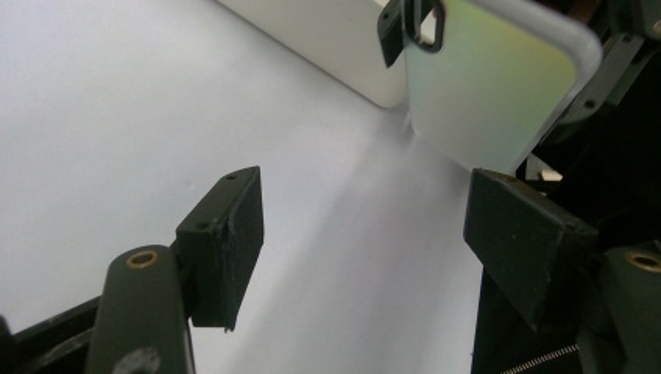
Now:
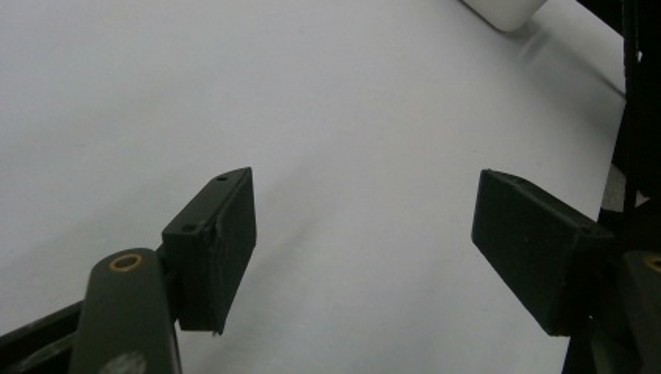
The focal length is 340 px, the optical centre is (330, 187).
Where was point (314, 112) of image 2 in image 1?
hidden
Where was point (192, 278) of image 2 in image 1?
on the gripper
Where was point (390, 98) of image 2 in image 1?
[286, 229]
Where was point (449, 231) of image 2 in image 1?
[355, 356]
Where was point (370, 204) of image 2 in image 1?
[279, 360]
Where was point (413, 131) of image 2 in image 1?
[312, 259]
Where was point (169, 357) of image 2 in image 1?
on the gripper
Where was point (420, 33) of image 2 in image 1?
[307, 138]
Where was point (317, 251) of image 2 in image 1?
out of view
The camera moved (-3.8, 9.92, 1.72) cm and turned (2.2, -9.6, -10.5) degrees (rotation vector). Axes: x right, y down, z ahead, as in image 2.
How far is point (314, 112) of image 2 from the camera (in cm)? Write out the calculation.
Same point in image 1: hidden, so can't triangulate
Depth ≈ 20.4 cm
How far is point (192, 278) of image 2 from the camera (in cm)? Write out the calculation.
Same point in image 1: it moves with the camera, so can't triangulate
Depth ≈ 6.8 cm
